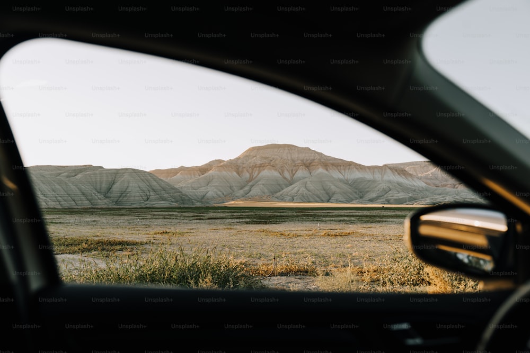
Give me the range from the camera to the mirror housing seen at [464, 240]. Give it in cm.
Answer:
93.9cm
